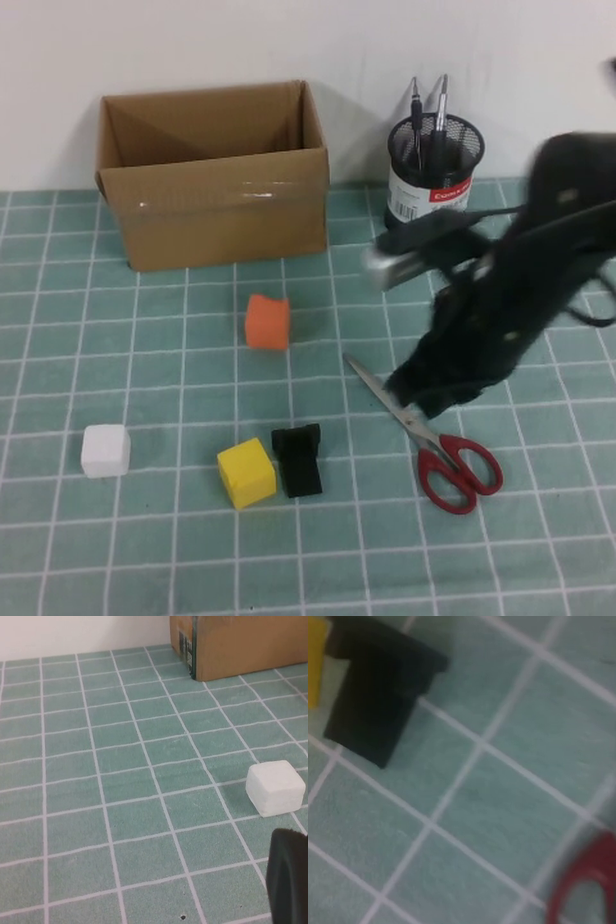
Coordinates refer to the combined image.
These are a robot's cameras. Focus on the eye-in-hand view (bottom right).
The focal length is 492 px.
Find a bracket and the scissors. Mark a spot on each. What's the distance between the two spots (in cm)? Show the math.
Bracket: at (377, 691), depth ~ 18.5 cm
Scissors: at (581, 909), depth ~ 19.9 cm
Difference across the image ~ 11.6 cm
Depth difference = 19.9 - 18.5 = 1.4 cm
Distance = sqrt(difference across the image**2 + depth difference**2) = sqrt(11.6**2 + 1.4**2) = 11.7 cm
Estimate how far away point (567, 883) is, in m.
0.194
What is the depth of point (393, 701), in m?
0.186
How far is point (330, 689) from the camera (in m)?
0.202
